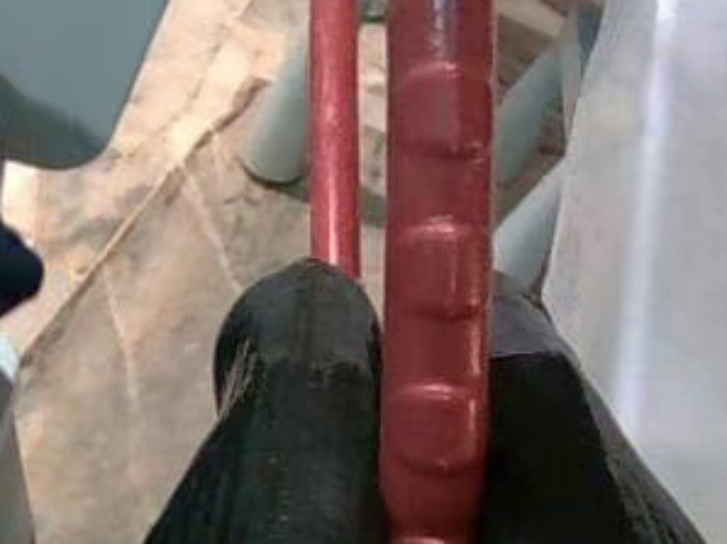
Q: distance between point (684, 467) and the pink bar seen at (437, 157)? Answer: 93 millimetres
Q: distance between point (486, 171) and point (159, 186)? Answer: 1043 millimetres
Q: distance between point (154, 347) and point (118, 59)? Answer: 547 millimetres
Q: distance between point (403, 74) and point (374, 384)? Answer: 22 millimetres
